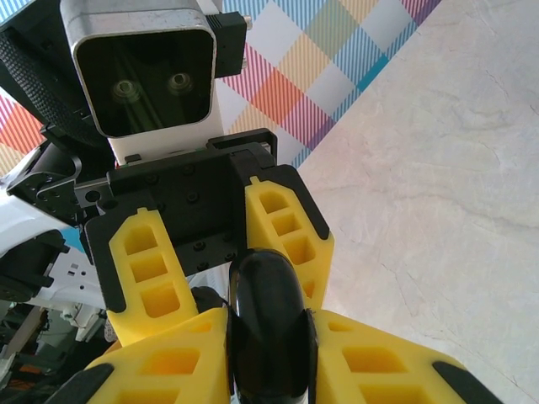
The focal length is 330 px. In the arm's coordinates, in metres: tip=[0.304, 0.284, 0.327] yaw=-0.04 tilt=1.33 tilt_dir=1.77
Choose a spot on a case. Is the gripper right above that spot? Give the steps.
Case: at (265, 311)
Spot straight below the gripper: (270, 327)
Gap right in the picture: about 0.009 m
Gap up in the picture: about -0.002 m
Picture right, in the arm's axes = (cos(yaw), sin(yaw)) = (cos(-0.04), sin(-0.04)) = (0.999, -0.040)
Picture up, in the arm's axes = (-sin(yaw), cos(yaw)) = (0.040, 0.999)
Move = gap right * picture right + gap up * picture up = 0.009 * (0.999, -0.040) + (-0.002) * (0.040, 0.999) = (0.009, -0.002) m
New position = tip + move = (0.304, 0.284) + (0.009, -0.002) = (0.313, 0.282) m
Distance to move = sqrt(0.009^2 + (-0.002)^2) = 0.009 m
Lined up (within 0.02 m)? 0.009 < 0.02, so yes
